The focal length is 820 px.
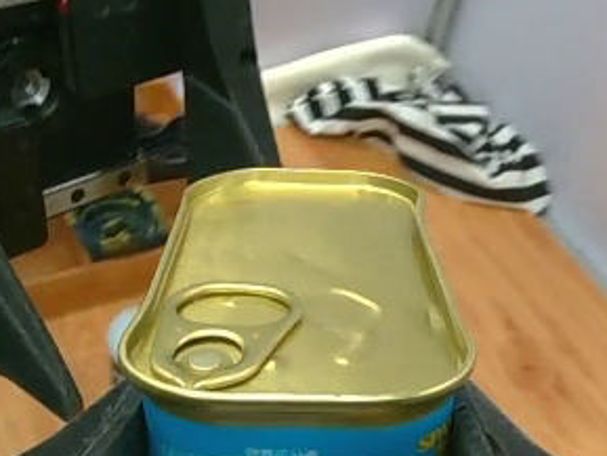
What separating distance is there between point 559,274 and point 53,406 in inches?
29.76

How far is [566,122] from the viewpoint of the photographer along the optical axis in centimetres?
94.5

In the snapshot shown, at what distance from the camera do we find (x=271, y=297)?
0.462ft

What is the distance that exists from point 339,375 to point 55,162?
201 mm

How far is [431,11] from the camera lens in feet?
3.57

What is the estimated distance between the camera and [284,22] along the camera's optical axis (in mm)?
998

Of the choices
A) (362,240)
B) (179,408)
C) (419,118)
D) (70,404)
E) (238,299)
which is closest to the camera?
(179,408)

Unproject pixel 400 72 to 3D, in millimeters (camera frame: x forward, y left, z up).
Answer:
(1070, -126, 199)

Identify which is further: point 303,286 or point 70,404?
point 70,404

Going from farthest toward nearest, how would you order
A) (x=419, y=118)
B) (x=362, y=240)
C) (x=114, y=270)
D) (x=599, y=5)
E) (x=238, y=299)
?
(x=419, y=118) → (x=599, y=5) → (x=114, y=270) → (x=362, y=240) → (x=238, y=299)

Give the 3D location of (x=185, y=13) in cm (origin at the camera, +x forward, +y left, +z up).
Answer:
(28.2, 3.9, 7.1)

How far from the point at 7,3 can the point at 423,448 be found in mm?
197

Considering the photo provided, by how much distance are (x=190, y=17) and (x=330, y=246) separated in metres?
0.15

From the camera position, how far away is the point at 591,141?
916mm

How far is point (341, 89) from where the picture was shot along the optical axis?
3.307 ft

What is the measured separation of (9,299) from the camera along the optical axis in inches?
9.02

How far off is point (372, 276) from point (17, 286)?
125 mm

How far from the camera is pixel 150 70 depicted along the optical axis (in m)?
0.29

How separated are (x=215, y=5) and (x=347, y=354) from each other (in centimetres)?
17.8

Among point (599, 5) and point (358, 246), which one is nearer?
point (358, 246)

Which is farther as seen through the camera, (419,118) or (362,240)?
(419,118)

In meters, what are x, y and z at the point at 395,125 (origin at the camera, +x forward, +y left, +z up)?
(0.963, -0.109, 0.119)

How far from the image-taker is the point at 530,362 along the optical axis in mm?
797
